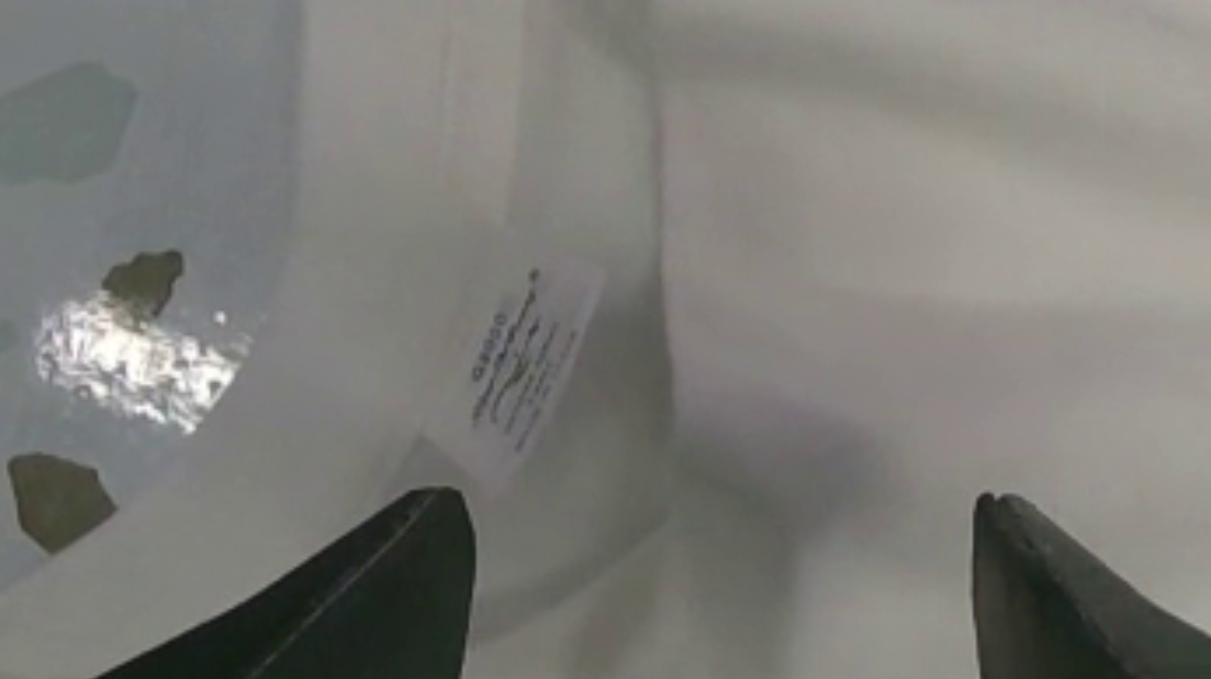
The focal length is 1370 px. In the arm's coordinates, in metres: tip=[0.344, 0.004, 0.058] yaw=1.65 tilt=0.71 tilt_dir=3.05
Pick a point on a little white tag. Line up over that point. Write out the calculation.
Little white tag: pixel (526, 337)
Spot straight below the gripper: (683, 421)
Gap right in the image: about -0.022 m
Gap up in the image: about 0.013 m
Image right, in the arm's axes = (cos(yaw), sin(yaw)) = (cos(1.65), sin(1.65)) = (-0.079, 0.997)
Image up, in the arm's axes = (-sin(yaw), cos(yaw)) = (-0.997, -0.079)
Move = gap right * image right + gap up * image up = -0.022 * (-0.079, 0.997) + 0.013 * (-0.997, -0.079) = (-0.011, -0.023) m
Target = tip + move = (0.344, 0.004) + (-0.011, -0.023) = (0.333, -0.019) m
Distance to move = sqrt((-0.011)^2 + (-0.023)^2) = 0.025 m
Already lined up (within 0.02 m)? 0.025 >= 0.02, so no
